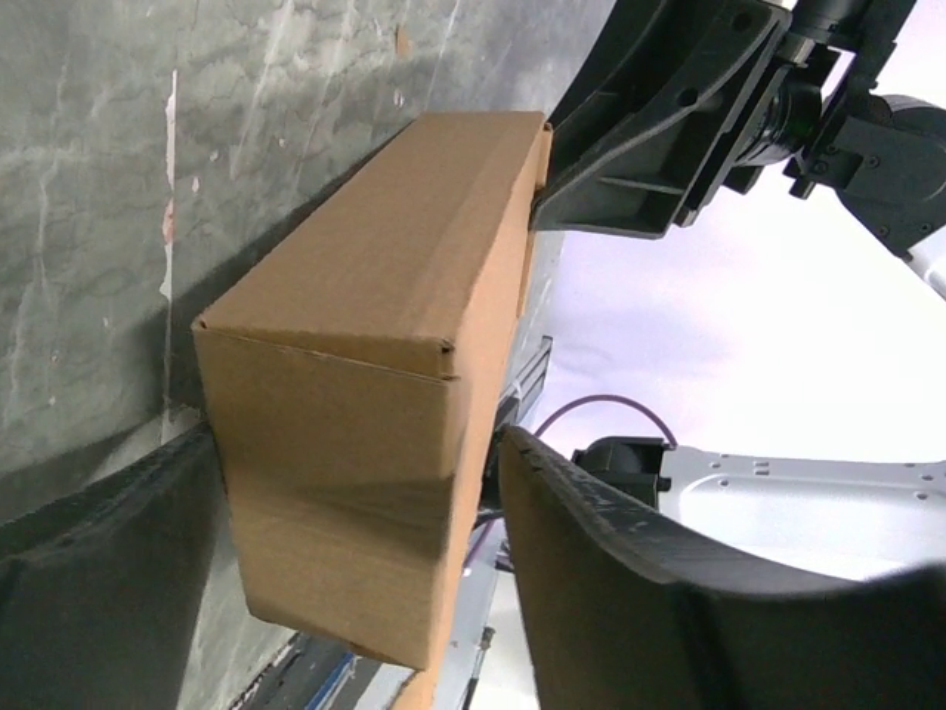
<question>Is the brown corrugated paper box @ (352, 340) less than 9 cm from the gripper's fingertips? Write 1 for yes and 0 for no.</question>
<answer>1</answer>
